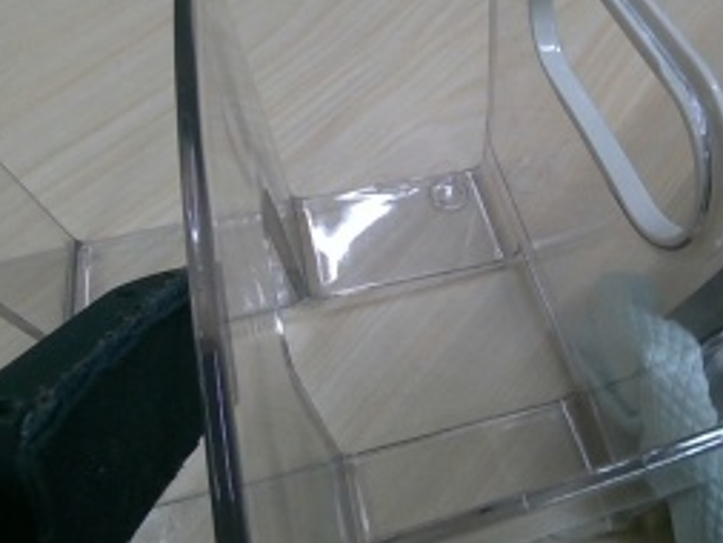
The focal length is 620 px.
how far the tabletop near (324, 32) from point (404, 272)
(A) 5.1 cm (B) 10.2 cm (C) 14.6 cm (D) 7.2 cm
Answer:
(C) 14.6 cm
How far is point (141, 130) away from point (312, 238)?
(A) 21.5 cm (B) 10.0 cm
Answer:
(B) 10.0 cm
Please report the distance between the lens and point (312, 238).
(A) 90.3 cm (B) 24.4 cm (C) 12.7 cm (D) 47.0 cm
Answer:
(B) 24.4 cm
